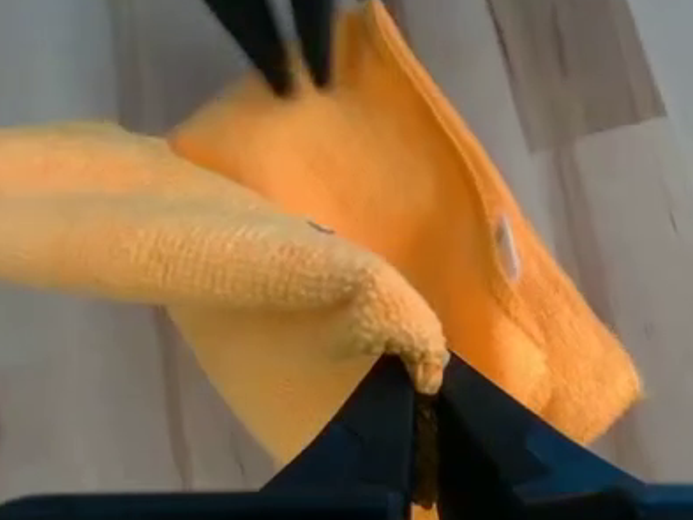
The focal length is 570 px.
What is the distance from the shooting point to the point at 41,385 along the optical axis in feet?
0.69

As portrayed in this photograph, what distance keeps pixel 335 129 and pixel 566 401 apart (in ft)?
0.35

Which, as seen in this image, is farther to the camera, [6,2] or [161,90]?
[6,2]

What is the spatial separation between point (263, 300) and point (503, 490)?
0.232ft

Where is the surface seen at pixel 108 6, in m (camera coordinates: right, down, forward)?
(-0.096, -0.103, 0.237)

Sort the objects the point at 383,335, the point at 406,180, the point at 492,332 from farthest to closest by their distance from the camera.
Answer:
the point at 406,180 → the point at 492,332 → the point at 383,335

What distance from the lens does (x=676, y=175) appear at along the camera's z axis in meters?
0.17

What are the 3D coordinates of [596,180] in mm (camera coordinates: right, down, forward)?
(78, -25, 178)

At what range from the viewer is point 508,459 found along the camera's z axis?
0.06m

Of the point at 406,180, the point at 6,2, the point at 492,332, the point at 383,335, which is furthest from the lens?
the point at 6,2

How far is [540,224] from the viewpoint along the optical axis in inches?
7.06

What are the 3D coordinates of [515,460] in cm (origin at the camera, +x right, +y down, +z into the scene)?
(1.9, 2.3, 6.4)

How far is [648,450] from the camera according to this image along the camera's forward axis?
0.16 m

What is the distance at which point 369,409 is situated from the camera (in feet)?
0.26

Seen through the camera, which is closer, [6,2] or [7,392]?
[7,392]

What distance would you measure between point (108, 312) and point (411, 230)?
11.6 cm

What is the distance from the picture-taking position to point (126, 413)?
0.657 feet

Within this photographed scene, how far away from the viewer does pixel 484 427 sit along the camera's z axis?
2.84 inches

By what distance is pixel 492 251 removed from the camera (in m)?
0.17

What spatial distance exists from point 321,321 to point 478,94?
0.365ft

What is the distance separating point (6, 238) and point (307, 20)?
0.344ft

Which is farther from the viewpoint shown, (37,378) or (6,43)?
(6,43)
